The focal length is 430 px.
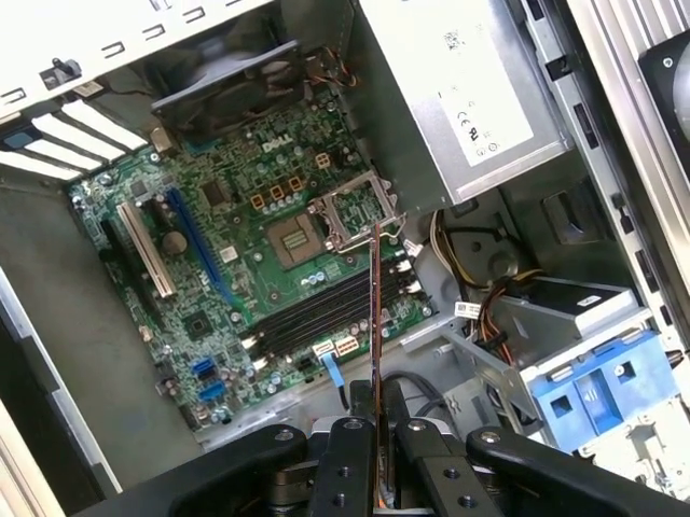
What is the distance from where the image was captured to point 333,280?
382 mm

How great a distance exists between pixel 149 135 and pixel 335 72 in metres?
0.16

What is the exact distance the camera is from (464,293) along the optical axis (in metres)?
0.39

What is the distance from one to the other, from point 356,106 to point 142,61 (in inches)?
7.04

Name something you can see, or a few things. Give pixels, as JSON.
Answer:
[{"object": "ram", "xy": [375, 312]}]

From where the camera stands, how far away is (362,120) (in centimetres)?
35.7

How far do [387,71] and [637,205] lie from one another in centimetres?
16.2

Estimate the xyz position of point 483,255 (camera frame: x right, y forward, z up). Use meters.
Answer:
(0.130, 0.401, 0.007)

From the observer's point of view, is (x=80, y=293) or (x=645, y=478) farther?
(x=80, y=293)

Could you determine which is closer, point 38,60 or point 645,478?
point 38,60

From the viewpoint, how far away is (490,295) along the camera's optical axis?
353 millimetres

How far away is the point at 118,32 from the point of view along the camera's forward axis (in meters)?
0.21

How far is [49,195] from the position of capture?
34.1 cm

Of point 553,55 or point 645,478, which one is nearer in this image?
point 553,55

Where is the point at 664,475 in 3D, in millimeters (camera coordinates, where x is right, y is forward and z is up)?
(197, 260, -131)

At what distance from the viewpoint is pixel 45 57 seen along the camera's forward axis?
209mm

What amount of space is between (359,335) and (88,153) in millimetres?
265

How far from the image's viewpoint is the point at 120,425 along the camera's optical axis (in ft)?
0.96
